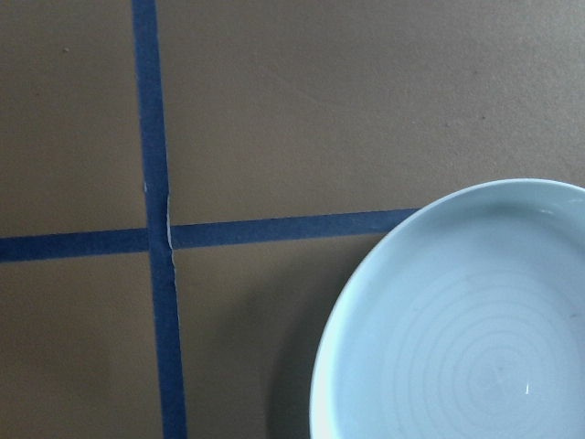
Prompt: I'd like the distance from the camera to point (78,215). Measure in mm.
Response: Point (78,215) sits about 180 millimeters away.

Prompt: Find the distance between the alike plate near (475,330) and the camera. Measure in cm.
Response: Depth: 19.9 centimeters.

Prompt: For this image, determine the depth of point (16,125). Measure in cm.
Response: The camera is 17.6 centimeters from point (16,125).

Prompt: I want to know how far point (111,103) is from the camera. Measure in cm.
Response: Approximately 18.1 centimeters.

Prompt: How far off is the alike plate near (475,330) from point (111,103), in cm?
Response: About 19.1 centimeters apart.

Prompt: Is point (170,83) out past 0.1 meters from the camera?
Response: yes

